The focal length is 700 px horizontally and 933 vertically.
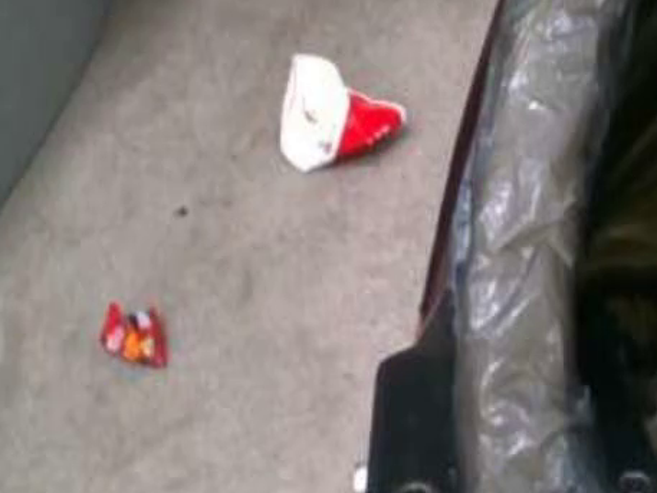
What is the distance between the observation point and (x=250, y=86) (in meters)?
1.003

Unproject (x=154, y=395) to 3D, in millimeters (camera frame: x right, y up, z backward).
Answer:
(-171, -114, -730)

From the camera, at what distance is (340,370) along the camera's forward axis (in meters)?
0.704

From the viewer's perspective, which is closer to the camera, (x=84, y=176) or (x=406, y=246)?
(x=406, y=246)

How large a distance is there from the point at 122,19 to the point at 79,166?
0.870ft

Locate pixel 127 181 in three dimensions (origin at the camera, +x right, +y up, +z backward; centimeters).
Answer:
(-24.4, 5.8, -92.1)

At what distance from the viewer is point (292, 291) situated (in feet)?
2.547

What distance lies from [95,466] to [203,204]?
27.7 cm

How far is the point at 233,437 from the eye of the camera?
0.683 meters

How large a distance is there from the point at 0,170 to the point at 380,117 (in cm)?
44.9

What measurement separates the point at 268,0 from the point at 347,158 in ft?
1.096

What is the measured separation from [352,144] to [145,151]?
0.277m

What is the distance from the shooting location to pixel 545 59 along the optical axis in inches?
4.41

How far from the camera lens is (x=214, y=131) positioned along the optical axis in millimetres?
955

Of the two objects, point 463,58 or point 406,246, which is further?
point 463,58

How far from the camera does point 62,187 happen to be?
93.2cm

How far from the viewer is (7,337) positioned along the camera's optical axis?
796 millimetres

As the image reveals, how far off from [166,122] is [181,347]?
11.99 inches

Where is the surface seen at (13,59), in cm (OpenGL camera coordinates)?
(-36.4, 16.2, -89.4)

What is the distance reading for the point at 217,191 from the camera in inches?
34.93
